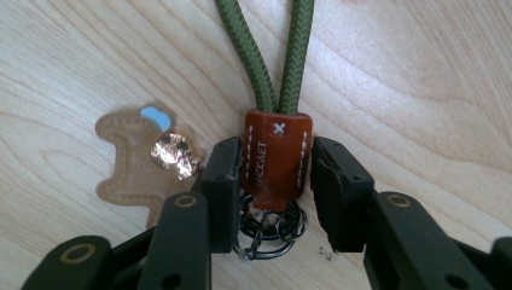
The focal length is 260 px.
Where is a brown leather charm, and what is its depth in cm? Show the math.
Pixel: (278, 133)
Endpoints: (243, 158), (306, 164)
Apparent size = sqrt((306 - 243)**2 + (164 - 158)**2) = 63 px
Actual size ~ 2.1 cm
Depth = focal length * actual size / apparent size = 260 * 2.1 / 63 = 8.7 cm
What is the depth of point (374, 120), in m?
0.105
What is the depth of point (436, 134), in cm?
10.8
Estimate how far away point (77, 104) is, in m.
0.098
